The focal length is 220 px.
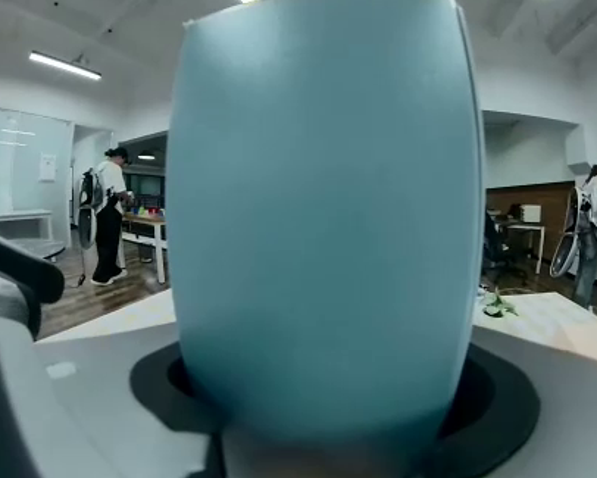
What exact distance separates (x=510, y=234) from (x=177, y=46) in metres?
6.716

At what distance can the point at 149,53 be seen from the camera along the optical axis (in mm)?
2828

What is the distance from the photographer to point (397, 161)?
39mm

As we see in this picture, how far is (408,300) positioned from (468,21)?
11.972ft

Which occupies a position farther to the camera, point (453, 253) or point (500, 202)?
point (500, 202)

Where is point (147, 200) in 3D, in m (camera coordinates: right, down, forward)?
(-3.647, -0.812, 4.875)

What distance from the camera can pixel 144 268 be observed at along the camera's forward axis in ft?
9.742

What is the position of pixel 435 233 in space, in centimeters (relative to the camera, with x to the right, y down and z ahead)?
(2.6, -0.1, 3.8)

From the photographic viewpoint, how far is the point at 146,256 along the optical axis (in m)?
3.372

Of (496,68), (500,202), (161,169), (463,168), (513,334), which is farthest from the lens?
(161,169)

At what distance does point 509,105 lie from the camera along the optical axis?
1575 millimetres

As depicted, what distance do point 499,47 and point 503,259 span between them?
2.729 metres

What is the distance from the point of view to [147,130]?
3459 millimetres

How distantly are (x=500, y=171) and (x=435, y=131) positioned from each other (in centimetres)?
557.2

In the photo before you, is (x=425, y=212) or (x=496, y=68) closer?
(x=425, y=212)

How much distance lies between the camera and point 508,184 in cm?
322.2

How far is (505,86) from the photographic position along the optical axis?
1538 millimetres
